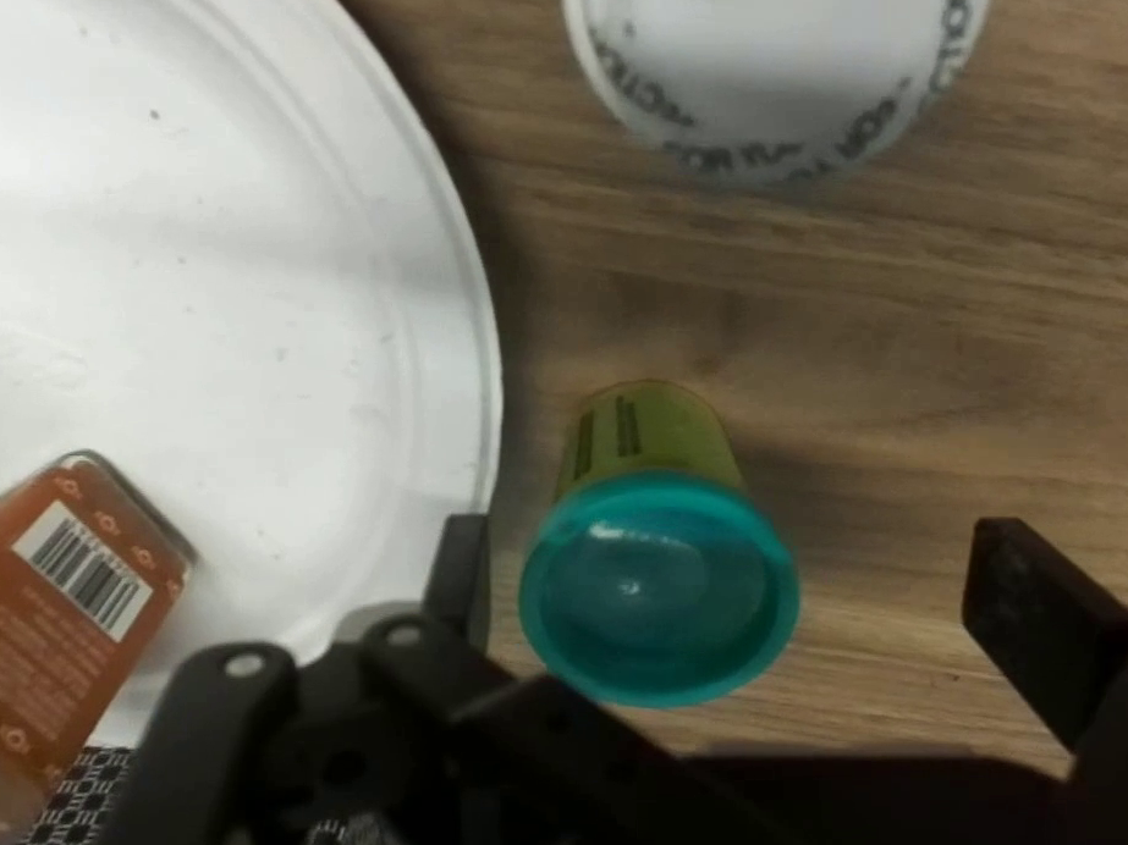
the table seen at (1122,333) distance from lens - 19 centimetres
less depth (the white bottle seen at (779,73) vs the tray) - the white bottle
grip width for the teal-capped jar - 5 centimetres
